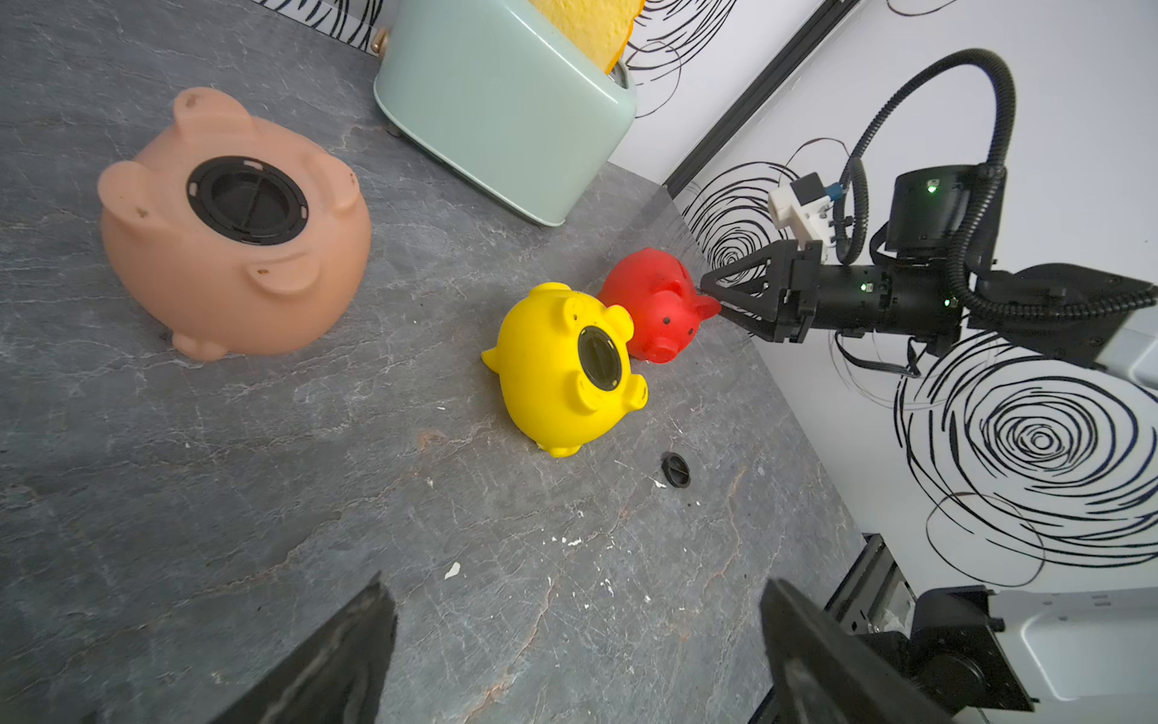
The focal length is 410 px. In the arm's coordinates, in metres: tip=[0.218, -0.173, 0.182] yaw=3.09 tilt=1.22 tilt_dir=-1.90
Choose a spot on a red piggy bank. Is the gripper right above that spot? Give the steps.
Red piggy bank: at (649, 285)
Going straight down, the gripper lands at: (367, 652)
Offset right in the image ≈ 0.162 m
Offset up in the image ≈ 0.292 m
Image right, in the arm's axes = (cos(yaw), sin(yaw)) = (cos(3.09), sin(3.09)) = (-0.999, 0.052)
Image up, in the arm's axes = (-sin(yaw), cos(yaw)) = (-0.052, -0.999)
Move = offset right · image right + offset up · image up = 0.162 · (-0.999, 0.052) + 0.292 · (-0.052, -0.999) = (-0.177, -0.283) m
Goal = tip + move = (0.218, -0.173) + (-0.177, -0.283) = (0.041, -0.456) m
Length of the move = √((-0.177)² + (-0.283)²) = 0.334 m
Lined up (within 0.02 m)? 0.334 ≥ 0.02, so no
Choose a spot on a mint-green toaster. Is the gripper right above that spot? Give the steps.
Mint-green toaster: at (488, 86)
Going straight down, the gripper lands at: (367, 652)
Offset right in the image ≈ -0.039 m (measured parallel to the ground, though from here the point appears right of the landing spot)
Offset up in the image ≈ 0.390 m
Image right, in the arm's axes = (cos(yaw), sin(yaw)) = (cos(3.09), sin(3.09)) = (-0.999, 0.052)
Image up, in the arm's axes = (-sin(yaw), cos(yaw)) = (-0.052, -0.999)
Move = offset right · image right + offset up · image up = -0.039 · (-0.999, 0.052) + 0.390 · (-0.052, -0.999) = (0.019, -0.392) m
Goal = tip + move = (0.218, -0.173) + (0.019, -0.392) = (0.237, -0.565) m
Length of the move = √(0.019² + (-0.392)²) = 0.392 m
Lined up (within 0.02 m)? 0.392 ≥ 0.02, so no
